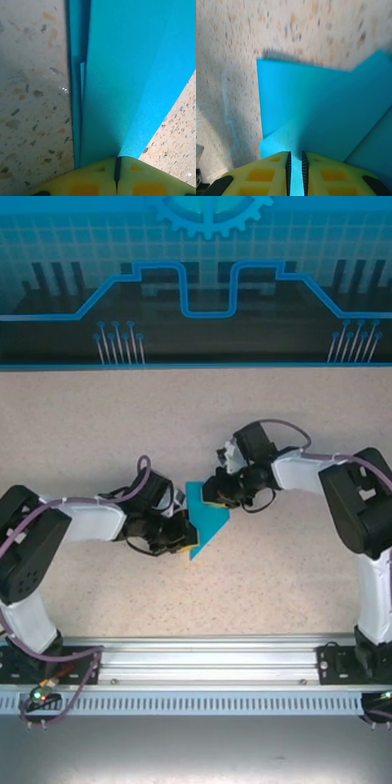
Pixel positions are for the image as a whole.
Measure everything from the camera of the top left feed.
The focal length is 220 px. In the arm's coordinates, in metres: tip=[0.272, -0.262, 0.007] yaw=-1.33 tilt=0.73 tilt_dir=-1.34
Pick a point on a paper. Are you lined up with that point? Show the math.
Paper: pixel (147, 56)
Going straight down, the gripper lands at: (114, 165)
Offset right in the image ≈ 0.015 m
Offset up in the image ≈ 0.047 m
Image right, in the arm's axes = (cos(yaw), sin(yaw)) = (cos(-1.33), sin(-1.33)) = (0.238, -0.971)
Image up, in the arm's axes = (-sin(yaw), cos(yaw)) = (0.971, 0.238)
Move = offset right × image right + offset up × image up = 0.015 × (0.238, -0.971) + 0.047 × (0.971, 0.238) = (0.049, -0.003) m
Goal = tip + move = (0.272, -0.262) + (0.049, -0.003) = (0.321, -0.265) m
Length of the move = √(0.049² + (-0.003)²) = 0.049 m
Lined up (within 0.02 m)? 0.049 ≥ 0.02, so no
